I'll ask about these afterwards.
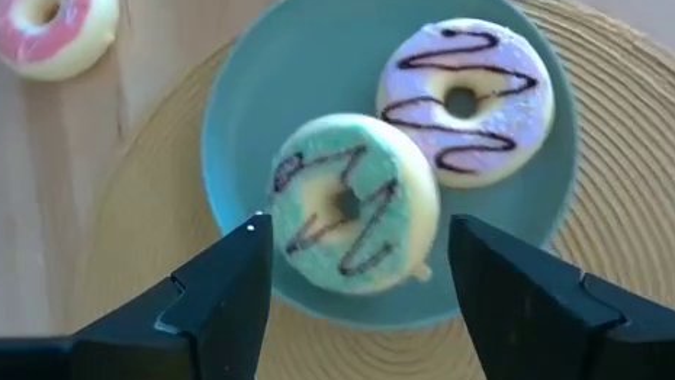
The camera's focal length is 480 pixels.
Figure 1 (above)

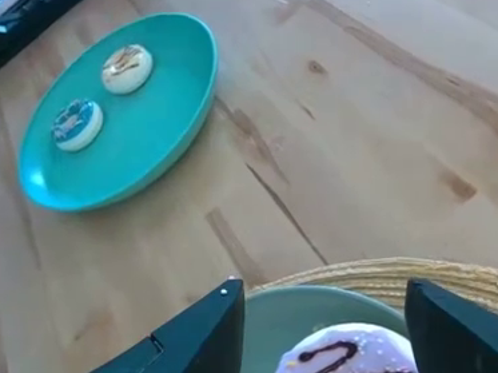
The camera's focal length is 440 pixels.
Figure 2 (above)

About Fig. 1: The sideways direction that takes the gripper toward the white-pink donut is right.
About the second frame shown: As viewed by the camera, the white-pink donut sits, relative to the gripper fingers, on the right.
